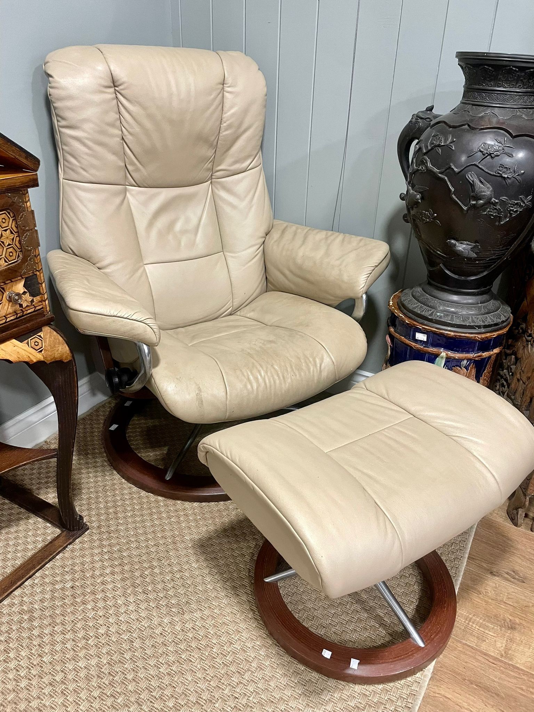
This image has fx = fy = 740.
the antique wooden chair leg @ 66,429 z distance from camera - 1.58 m
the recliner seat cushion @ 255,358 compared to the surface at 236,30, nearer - The recliner seat cushion @ 255,358
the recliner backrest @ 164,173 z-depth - 1.89 m
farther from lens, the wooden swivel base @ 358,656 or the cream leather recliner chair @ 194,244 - The cream leather recliner chair
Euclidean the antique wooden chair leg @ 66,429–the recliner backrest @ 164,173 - 0.71 m
